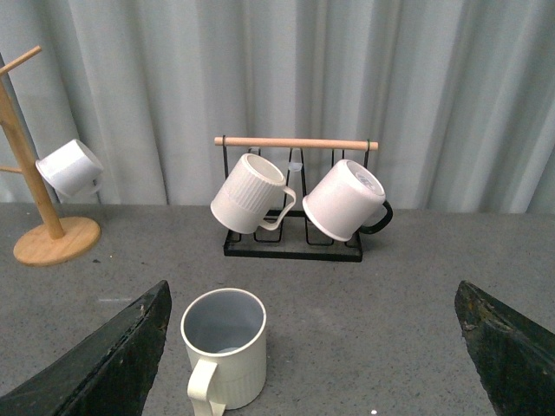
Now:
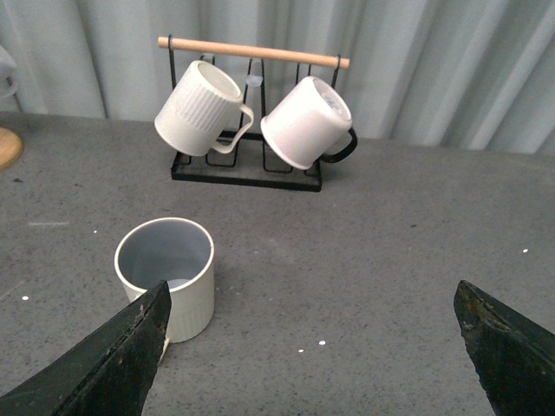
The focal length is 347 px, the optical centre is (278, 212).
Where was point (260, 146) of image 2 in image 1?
[303, 221]
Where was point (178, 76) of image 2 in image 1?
[230, 167]
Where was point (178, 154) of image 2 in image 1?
[229, 233]
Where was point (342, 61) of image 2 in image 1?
[372, 144]
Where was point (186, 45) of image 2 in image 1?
[237, 142]
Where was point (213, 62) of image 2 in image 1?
[259, 153]
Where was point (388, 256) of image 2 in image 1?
[434, 323]
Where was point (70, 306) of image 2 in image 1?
hidden
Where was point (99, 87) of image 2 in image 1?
[163, 180]
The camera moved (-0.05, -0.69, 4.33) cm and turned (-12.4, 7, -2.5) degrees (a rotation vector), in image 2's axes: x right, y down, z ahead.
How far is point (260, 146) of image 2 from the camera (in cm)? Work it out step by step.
Match in image 1: (303, 221)
Lens distortion: small
With the camera's turn undone = (303, 221) rotated by (12.4, -7, 2.5) degrees = (262, 145)
Disparity in x = 262 - 260 = 2 px, too small to triangulate
Depth ≈ 59.6 cm
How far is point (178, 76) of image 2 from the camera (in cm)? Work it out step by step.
Match in image 1: (230, 167)
Lens distortion: small
With the camera's turn undone = (230, 167) rotated by (12.4, -7, 2.5) degrees = (186, 82)
Disparity in x = 186 - 178 = 8 px, too small to triangulate
Depth ≈ 49.5 cm
